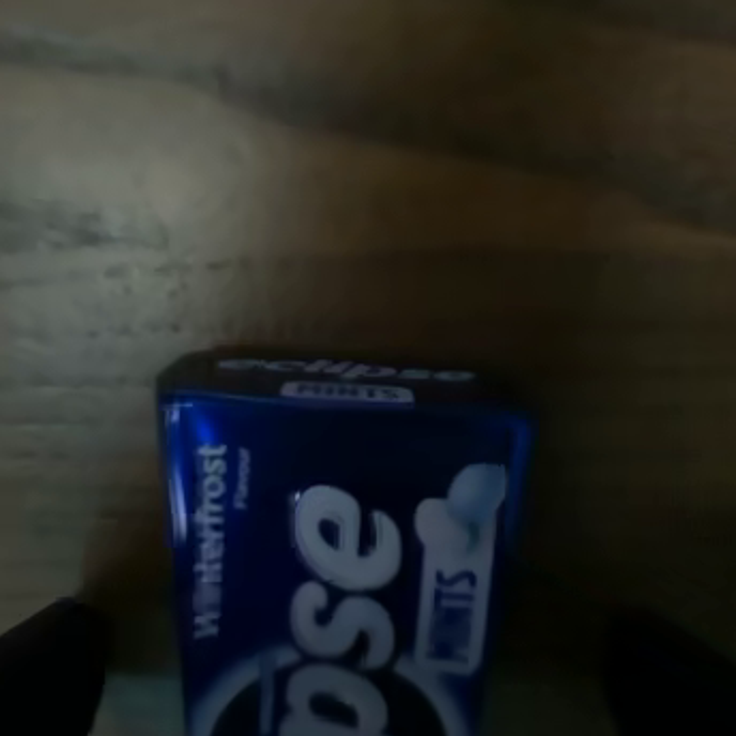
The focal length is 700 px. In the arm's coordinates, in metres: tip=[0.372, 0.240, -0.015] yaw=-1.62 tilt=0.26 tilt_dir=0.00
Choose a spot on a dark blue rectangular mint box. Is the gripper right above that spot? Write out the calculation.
Dark blue rectangular mint box: pixel (345, 565)
Spot straight below the gripper: (362, 607)
Offset right in the picture ≈ -0.002 m
Offset up in the picture ≈ 0.021 m
Picture right, in the arm's axes = (cos(yaw), sin(yaw)) = (cos(-1.62), sin(-1.62)) = (-0.049, -0.999)
Picture up, in the arm's axes = (-sin(yaw), cos(yaw)) = (0.999, -0.049)
Move = offset right × picture right + offset up × picture up = -0.002 × (-0.049, -0.999) + 0.021 × (0.999, -0.049) = (0.021, 0.001) m
New position = tip + move = (0.372, 0.240) + (0.021, 0.001) = (0.393, 0.241) m
Length of the move = √(0.021² + 0.001²) = 0.021 m
Lined up (within 0.02 m)? 0.021 ≥ 0.02, so no
